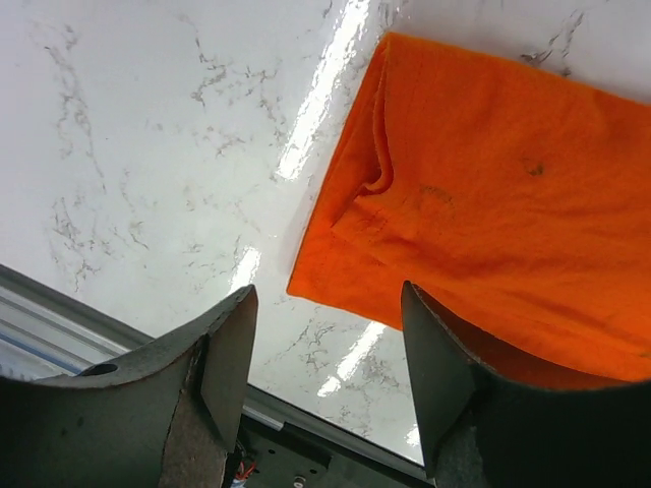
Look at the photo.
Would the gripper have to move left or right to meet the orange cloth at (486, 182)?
Right, judging by the image.
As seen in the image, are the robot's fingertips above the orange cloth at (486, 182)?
No.
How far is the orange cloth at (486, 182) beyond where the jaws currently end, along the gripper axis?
It's 6.2 centimeters.
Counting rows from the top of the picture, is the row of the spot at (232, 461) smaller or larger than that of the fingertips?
The row number is larger for the spot at (232, 461).
